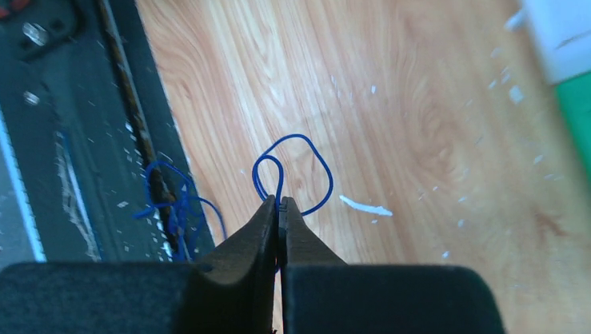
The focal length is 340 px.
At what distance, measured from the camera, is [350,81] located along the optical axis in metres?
0.215

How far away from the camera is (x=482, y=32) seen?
19.3 cm

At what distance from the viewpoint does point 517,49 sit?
7.46 inches

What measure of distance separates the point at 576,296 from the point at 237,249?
0.206 metres

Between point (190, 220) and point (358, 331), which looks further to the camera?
point (190, 220)

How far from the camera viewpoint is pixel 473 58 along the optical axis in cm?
19.6

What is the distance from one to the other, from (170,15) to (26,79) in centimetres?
14.2

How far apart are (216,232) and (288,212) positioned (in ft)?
0.473

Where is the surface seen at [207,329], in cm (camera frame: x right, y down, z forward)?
(-1.0, 1.9, 4.1)

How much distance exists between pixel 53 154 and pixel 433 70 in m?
0.295

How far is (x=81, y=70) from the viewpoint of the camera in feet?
0.883

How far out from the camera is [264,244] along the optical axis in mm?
91

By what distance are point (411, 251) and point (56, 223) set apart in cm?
27.8

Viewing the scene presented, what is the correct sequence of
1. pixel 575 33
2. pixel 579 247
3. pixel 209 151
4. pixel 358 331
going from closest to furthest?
pixel 358 331, pixel 575 33, pixel 579 247, pixel 209 151

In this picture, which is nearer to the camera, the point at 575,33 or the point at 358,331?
the point at 358,331

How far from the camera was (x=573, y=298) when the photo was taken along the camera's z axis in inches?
7.50

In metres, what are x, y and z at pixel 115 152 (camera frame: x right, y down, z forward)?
(-0.140, -0.012, 0.266)

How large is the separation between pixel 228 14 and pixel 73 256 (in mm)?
228

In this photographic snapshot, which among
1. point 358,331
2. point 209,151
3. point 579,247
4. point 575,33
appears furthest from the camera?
point 209,151

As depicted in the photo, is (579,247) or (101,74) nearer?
(579,247)

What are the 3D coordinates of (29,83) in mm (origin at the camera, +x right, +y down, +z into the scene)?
(-221, -69, 281)

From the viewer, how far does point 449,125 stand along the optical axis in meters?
0.202

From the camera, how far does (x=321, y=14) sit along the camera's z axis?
21.7 centimetres
